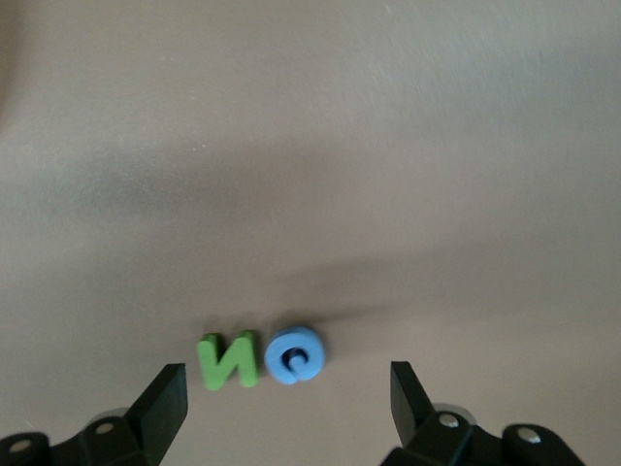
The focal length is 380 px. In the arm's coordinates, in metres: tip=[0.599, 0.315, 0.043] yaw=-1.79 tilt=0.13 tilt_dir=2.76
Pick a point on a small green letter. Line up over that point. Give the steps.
Small green letter: pixel (218, 366)
Going straight down, the gripper lands at: (293, 328)
Error right in the picture: about -0.041 m
Error up in the picture: about -0.021 m
Picture right, in the arm's axes = (cos(yaw), sin(yaw)) = (cos(-1.79), sin(-1.79)) = (-0.217, -0.976)
Picture up, in the arm's axes = (-sin(yaw), cos(yaw)) = (0.976, -0.217)
Move = error right * picture right + error up * picture up = -0.041 * (-0.217, -0.976) + (-0.021) * (0.976, -0.217) = (-0.012, 0.045) m
New position = tip + move = (0.599, 0.315) + (-0.012, 0.045) = (0.587, 0.360) m
Distance to move = sqrt((-0.012)^2 + 0.045^2) = 0.047 m
Lined up to begin with (within 0.02 m)? 0.047 >= 0.02, so no
